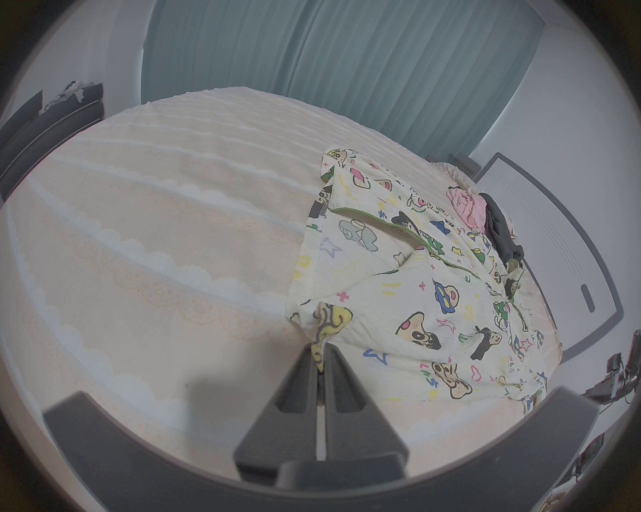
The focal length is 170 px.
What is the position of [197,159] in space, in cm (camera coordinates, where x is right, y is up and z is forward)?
(-15.3, 12.0, 17.3)

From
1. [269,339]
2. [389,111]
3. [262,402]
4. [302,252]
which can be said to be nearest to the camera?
[262,402]

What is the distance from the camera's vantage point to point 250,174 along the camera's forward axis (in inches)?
7.36

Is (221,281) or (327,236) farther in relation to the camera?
(327,236)

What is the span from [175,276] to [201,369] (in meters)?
0.061

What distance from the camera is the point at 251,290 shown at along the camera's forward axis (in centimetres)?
10.8

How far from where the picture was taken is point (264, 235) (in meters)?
0.140

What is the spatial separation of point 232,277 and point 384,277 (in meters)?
0.110

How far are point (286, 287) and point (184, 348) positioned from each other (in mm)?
72

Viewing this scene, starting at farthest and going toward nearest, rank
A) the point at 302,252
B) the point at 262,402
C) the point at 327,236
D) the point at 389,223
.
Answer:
the point at 389,223
the point at 327,236
the point at 302,252
the point at 262,402

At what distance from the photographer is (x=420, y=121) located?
108.3cm

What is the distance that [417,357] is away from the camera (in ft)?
0.340

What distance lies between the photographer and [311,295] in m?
0.117

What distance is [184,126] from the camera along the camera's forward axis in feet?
0.735

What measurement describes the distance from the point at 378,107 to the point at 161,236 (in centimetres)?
158.7

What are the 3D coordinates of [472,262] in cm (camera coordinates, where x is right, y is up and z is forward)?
(26.7, -1.1, 24.3)

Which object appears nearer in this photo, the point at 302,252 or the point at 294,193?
the point at 302,252

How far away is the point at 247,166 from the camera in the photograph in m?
0.195

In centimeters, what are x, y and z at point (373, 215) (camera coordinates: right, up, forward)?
(5.9, 4.4, 18.4)

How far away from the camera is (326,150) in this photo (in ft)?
0.990

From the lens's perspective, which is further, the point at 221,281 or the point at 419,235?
the point at 419,235

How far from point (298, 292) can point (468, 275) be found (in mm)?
243

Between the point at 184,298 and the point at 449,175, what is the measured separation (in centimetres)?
148.8
